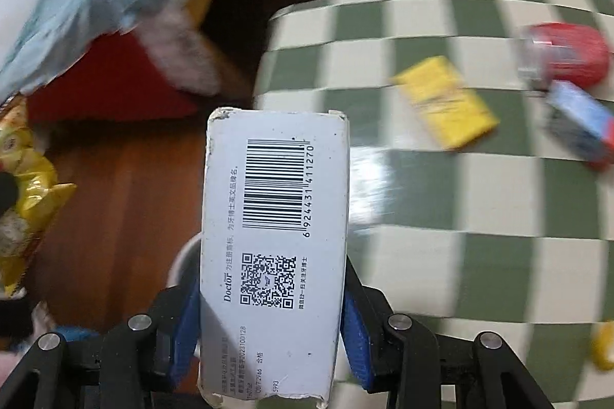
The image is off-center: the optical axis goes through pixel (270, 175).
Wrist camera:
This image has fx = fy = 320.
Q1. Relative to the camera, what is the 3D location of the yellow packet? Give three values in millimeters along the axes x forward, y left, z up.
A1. (259, -167, 72)

